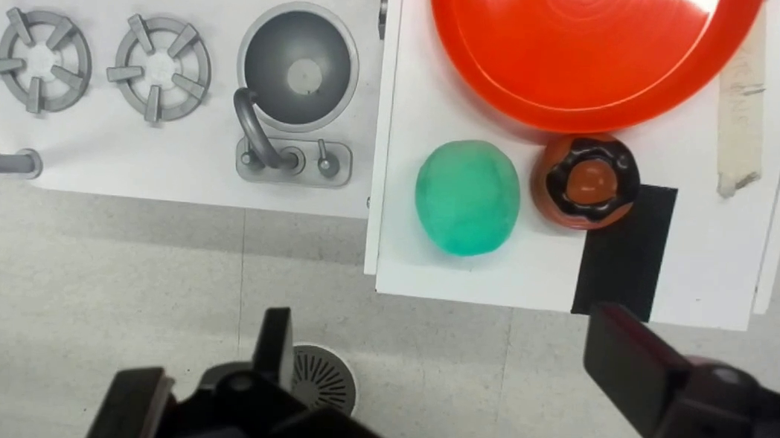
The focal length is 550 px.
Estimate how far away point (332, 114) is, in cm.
72.4
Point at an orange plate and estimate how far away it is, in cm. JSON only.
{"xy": [583, 68], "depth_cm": 33.1}
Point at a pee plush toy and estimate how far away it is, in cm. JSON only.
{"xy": [467, 196], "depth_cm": 30.4}
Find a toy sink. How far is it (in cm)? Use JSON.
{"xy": [299, 62], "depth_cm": 74.6}
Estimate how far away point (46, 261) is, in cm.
127.5
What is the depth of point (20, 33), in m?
0.73
